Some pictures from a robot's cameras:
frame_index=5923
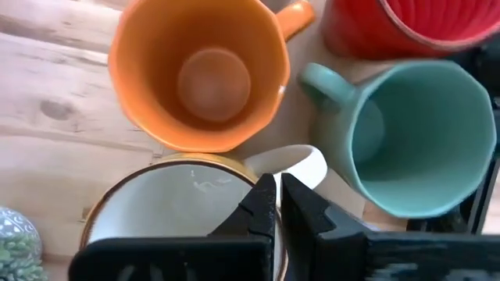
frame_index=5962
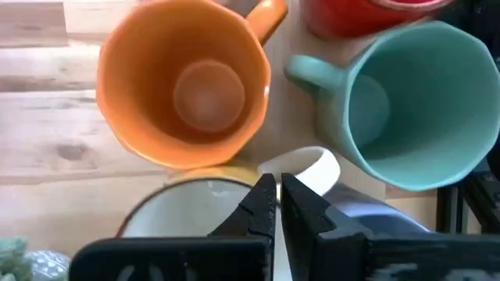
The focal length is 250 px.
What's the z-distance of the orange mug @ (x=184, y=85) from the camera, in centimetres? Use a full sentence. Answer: The orange mug @ (x=184, y=85) appears at a camera distance of 21.4 cm.
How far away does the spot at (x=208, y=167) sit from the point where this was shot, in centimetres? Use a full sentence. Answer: From the viewpoint of this photo, the spot at (x=208, y=167) is 13.1 cm away.
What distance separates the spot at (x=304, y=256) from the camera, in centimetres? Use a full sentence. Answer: In this image, the depth of the spot at (x=304, y=256) is roughly 6.9 cm.
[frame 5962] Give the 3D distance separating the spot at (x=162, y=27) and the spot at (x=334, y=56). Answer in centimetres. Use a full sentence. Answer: The segment joining the spot at (x=162, y=27) and the spot at (x=334, y=56) has a length of 14.9 cm.
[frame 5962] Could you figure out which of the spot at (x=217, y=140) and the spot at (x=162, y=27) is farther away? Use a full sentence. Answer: Checking the spot at (x=217, y=140) against the spot at (x=162, y=27), the farther from the camera turns out to be the spot at (x=217, y=140).
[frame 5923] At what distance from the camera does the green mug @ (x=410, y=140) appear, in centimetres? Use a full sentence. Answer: The picture puts the green mug @ (x=410, y=140) at a depth of 19.9 cm.
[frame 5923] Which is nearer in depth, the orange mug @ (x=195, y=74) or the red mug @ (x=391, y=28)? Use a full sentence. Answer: Between the orange mug @ (x=195, y=74) and the red mug @ (x=391, y=28), the lens is nearest to the red mug.
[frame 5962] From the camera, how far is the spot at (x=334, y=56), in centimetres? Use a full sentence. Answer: The camera sees the spot at (x=334, y=56) at a depth of 22.3 cm.
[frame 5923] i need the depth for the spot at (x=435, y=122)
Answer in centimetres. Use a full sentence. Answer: From where the picture was taken, the spot at (x=435, y=122) is about 17.5 cm away.
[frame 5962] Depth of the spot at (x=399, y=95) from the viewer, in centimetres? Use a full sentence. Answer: The estimated depth of the spot at (x=399, y=95) from the camera is 20.7 cm.
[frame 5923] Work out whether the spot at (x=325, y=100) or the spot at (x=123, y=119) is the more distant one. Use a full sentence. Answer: Between the spot at (x=325, y=100) and the spot at (x=123, y=119), the greater distance from the camera belongs to the spot at (x=123, y=119).
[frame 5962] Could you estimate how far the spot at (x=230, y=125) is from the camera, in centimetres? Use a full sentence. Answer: The camera sees the spot at (x=230, y=125) at a depth of 21.7 cm.
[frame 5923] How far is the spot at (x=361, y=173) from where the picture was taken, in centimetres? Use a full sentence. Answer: The distance from the camera to the spot at (x=361, y=173) comes out to 21.5 cm.
